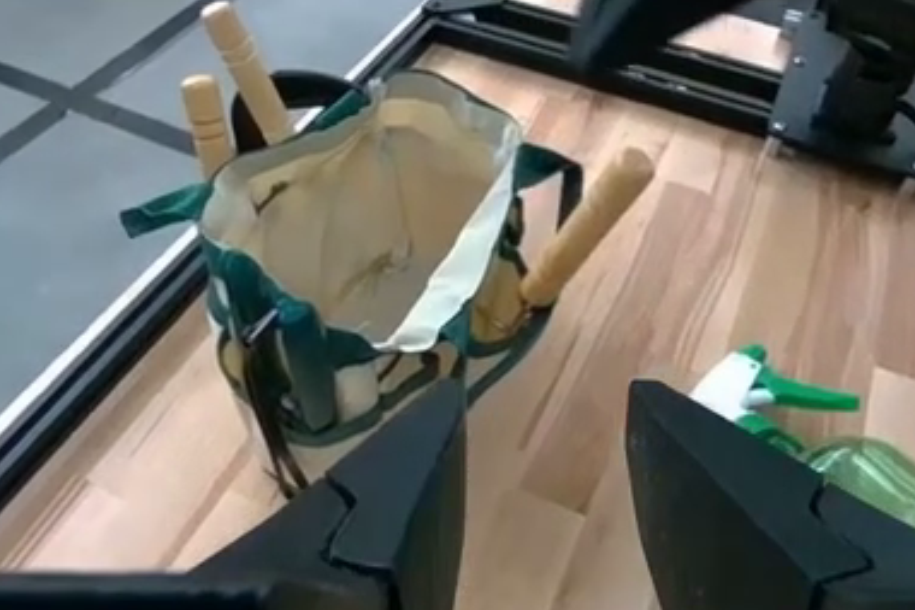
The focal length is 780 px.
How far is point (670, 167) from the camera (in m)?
0.615
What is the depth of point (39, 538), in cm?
39.1
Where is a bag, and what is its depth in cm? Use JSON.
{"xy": [359, 218], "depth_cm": 47.6}
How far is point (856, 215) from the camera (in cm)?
58.8
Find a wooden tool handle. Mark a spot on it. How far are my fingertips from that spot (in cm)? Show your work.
Where the fingertips would meet: pixel (552, 430), depth ≈ 11.0 cm
Wooden tool handle: pixel (198, 90), depth ≈ 36.4 cm
Ahead = object depth - fingertip depth = 36.4 - 11.0 = 25.4 cm
Right of the fingertips ≈ -14.2 cm
Down from the fingertips ≈ -11.4 cm
Straight-line distance = √(ahead² + right² + down²) = √(25.4² + (-14.2)² + (-11.4)²) = 31.3 cm
